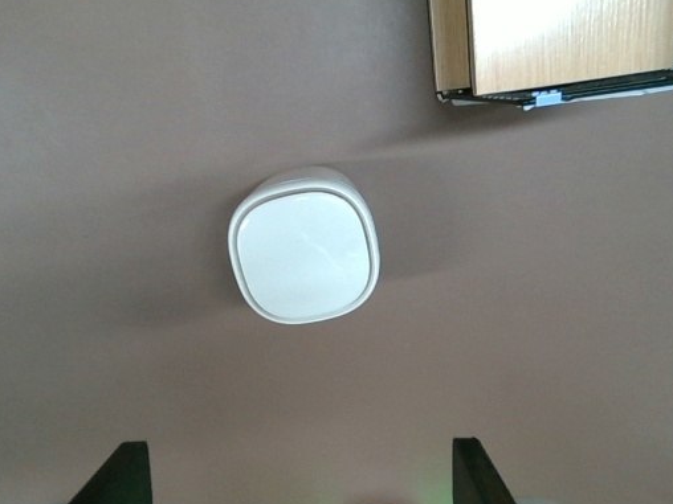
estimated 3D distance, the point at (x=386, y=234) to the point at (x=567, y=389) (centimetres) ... 32.7
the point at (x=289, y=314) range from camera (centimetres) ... 48.3
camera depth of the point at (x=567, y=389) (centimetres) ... 66.9
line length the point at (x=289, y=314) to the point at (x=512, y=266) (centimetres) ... 29.2
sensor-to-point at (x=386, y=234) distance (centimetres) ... 60.2
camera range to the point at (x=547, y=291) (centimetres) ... 62.6
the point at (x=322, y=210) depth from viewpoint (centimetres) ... 45.3
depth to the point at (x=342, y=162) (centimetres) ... 57.5
